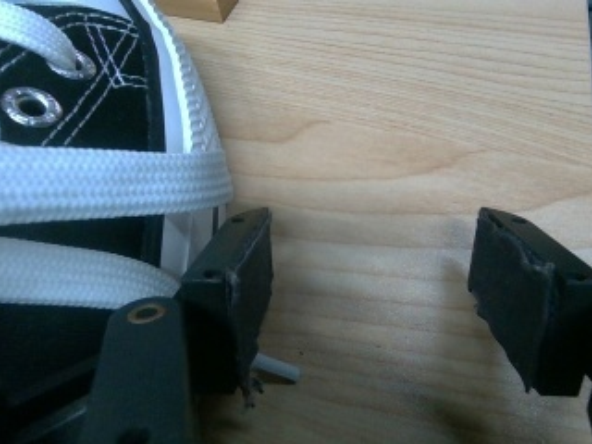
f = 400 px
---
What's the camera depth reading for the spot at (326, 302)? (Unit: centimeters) 11 centimeters
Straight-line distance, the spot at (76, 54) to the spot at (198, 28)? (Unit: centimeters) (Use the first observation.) 9 centimeters
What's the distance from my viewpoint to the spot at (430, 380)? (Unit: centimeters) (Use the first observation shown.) 10 centimeters
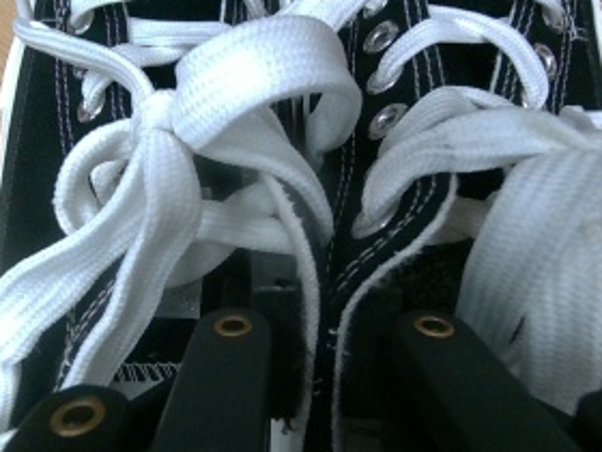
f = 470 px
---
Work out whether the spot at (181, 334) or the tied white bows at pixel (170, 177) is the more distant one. the spot at (181, 334)
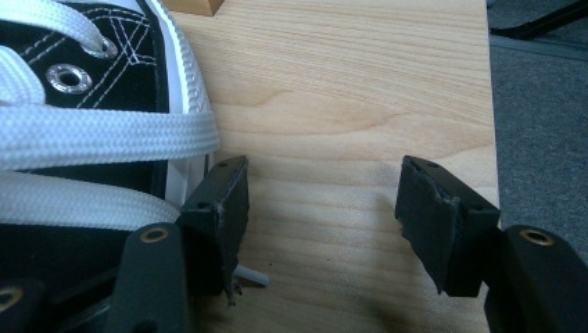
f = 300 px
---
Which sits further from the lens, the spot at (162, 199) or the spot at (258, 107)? the spot at (258, 107)
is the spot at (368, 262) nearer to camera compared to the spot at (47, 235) no
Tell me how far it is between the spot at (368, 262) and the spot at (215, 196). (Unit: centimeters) 6 centimeters
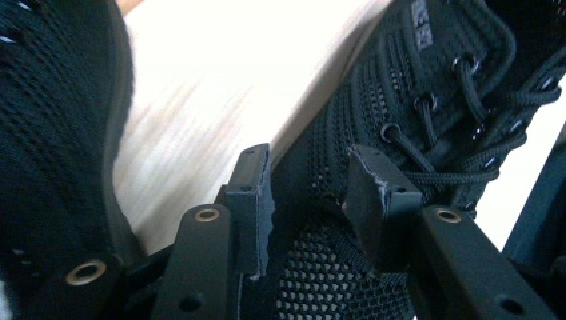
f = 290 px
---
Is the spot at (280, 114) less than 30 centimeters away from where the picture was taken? yes
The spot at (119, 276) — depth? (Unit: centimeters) 6 centimeters
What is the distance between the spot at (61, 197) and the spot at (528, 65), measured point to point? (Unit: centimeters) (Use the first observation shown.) 16 centimeters
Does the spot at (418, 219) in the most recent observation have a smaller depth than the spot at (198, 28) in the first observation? yes
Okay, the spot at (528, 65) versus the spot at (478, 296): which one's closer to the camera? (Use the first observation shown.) the spot at (478, 296)
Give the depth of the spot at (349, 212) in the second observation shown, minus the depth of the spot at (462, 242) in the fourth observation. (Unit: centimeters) 4 centimeters
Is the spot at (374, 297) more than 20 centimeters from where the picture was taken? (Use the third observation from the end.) no
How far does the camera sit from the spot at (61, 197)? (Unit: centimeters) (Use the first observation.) 6 centimeters
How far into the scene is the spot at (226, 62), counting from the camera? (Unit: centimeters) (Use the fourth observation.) 20 centimeters
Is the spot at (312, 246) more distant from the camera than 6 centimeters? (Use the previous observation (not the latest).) yes
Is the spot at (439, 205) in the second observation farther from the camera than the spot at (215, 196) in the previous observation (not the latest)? yes
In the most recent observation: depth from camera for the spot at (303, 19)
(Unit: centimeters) 22 centimeters
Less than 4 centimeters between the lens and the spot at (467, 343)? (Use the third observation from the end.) no
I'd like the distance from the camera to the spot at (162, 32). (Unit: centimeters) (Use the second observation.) 11 centimeters
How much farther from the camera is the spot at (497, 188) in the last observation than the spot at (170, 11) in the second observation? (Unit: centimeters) 9 centimeters
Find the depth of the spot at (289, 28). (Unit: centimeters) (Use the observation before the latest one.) 16 centimeters
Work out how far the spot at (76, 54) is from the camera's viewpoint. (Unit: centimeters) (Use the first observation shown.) 10 centimeters
